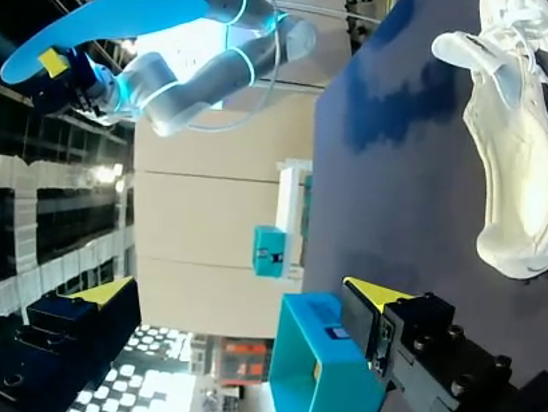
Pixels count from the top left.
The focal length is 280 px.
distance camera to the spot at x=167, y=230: 8 ft
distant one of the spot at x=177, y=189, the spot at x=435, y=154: the spot at x=177, y=189
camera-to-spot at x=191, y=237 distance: 8 ft
